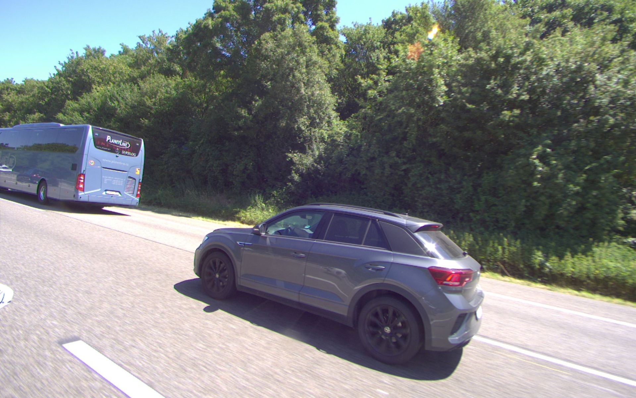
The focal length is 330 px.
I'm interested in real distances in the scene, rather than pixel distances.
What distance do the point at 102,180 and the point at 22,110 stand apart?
172 ft

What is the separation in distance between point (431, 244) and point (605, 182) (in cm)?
1307

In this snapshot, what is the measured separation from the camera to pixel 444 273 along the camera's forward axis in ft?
10.4

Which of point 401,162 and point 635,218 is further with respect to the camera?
point 401,162

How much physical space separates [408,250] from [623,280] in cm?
1150

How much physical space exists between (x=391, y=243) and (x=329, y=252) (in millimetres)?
723

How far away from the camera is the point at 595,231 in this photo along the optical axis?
1257cm

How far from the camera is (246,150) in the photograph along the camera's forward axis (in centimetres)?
2364

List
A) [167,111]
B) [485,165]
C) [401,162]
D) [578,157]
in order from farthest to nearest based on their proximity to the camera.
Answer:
[167,111] > [401,162] > [485,165] > [578,157]

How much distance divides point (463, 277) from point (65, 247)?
7.51m

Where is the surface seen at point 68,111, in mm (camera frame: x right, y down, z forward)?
(-27287, -10028, 35505)

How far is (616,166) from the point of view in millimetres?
12663

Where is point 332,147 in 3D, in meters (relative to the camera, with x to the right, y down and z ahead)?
(0.77, -3.46, 19.47)

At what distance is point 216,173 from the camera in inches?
924

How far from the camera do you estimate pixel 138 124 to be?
2687 cm

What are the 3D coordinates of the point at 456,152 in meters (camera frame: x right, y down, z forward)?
(6.60, -2.58, 15.71)

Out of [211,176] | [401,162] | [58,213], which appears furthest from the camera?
[211,176]

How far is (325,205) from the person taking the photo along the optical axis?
712 inches

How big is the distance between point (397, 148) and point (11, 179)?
1967cm

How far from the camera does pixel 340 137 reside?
751 inches

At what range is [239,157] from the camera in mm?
23501

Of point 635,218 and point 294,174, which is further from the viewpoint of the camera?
point 294,174

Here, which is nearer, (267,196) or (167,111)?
(267,196)
